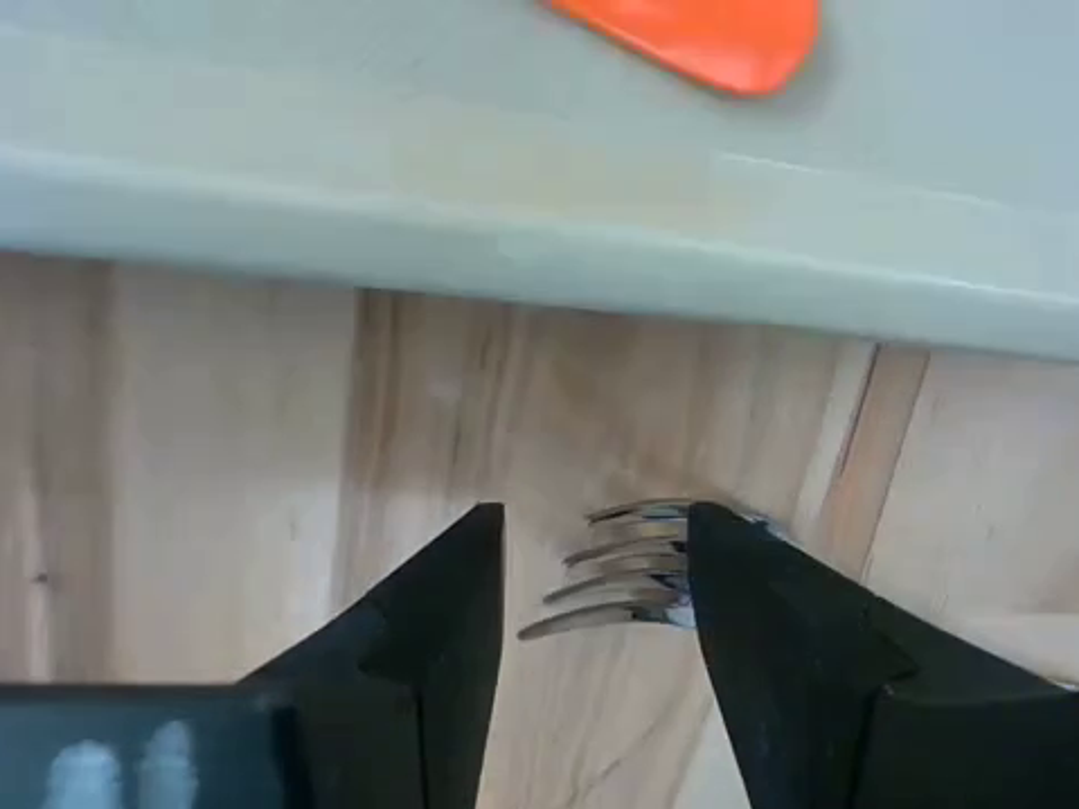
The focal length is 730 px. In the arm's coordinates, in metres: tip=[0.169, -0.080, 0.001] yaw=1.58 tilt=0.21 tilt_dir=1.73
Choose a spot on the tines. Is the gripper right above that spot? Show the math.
Tines: at (620, 578)
Spot straight below the gripper: (580, 496)
Offset right in the image ≈ 0.008 m
Offset up in the image ≈ -0.018 m
Image right, in the arm's axes = (cos(yaw), sin(yaw)) = (cos(1.58), sin(1.58)) = (-0.009, 1.000)
Image up, in the arm's axes = (-sin(yaw), cos(yaw)) = (-1.000, -0.009)
Move = offset right × image right + offset up × image up = 0.008 × (-0.009, 1.000) + (-0.018) × (-1.000, -0.009) = (0.018, 0.008) m
Goal = tip + move = (0.169, -0.080) + (0.018, 0.008) = (0.187, -0.072) m
Distance to move = √(0.018² + 0.008²) = 0.01970 m
Lined up (within 0.02 m)? 0.01970 < 0.02, so yes
